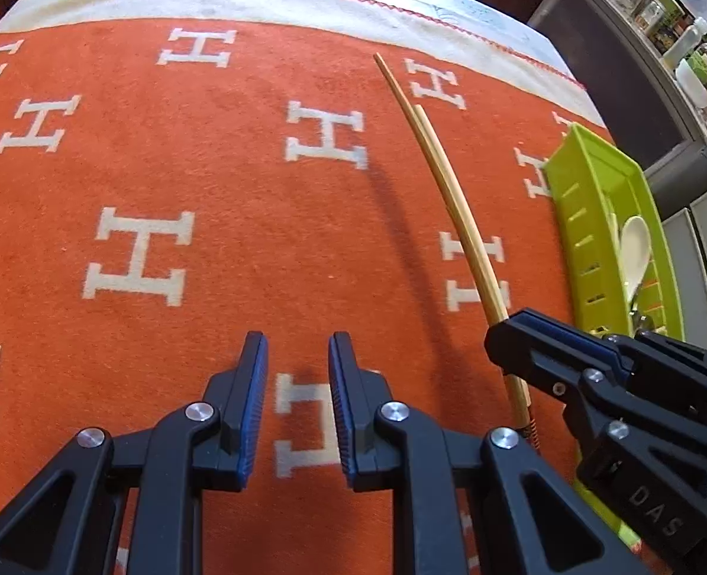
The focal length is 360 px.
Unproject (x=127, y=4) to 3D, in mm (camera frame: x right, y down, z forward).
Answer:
(-168, -217, 176)

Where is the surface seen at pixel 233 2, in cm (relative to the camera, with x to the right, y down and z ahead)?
(-8.6, -22.0, 20.7)

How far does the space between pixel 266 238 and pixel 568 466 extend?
0.762 ft

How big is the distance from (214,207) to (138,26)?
0.543 ft

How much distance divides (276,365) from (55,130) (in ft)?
0.57

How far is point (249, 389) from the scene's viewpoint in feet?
0.30

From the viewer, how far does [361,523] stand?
0.461ft

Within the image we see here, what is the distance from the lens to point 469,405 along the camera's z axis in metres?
0.17

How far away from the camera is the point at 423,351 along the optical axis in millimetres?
174

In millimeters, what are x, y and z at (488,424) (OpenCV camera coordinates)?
(73, 73, 174)

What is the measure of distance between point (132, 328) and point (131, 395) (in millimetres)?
29

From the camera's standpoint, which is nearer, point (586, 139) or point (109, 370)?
point (109, 370)

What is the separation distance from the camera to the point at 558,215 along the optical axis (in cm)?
24.3

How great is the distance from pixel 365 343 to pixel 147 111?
0.17 metres

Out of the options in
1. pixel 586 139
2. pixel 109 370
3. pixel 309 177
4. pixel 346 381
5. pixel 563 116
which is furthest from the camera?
pixel 563 116

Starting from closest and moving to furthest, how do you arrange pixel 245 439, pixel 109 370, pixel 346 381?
pixel 245 439 < pixel 346 381 < pixel 109 370

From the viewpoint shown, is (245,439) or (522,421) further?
(522,421)

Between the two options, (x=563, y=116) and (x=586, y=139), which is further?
(x=563, y=116)

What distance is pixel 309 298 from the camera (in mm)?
162

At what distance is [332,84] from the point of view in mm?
207

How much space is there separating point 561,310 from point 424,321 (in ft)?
0.37

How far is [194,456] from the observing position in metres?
0.07

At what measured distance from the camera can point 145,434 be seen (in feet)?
0.24
